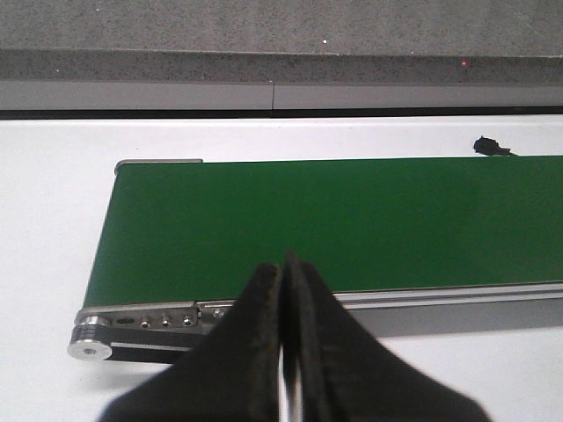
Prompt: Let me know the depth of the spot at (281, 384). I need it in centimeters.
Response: 22.7 centimeters

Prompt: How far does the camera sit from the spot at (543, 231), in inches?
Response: 15.0 inches

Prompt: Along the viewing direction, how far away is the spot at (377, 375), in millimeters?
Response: 62 millimeters

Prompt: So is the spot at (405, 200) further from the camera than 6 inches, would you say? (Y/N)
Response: Y

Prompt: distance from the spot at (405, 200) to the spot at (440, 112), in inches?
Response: 10.9 inches

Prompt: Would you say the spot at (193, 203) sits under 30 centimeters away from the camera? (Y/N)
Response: N

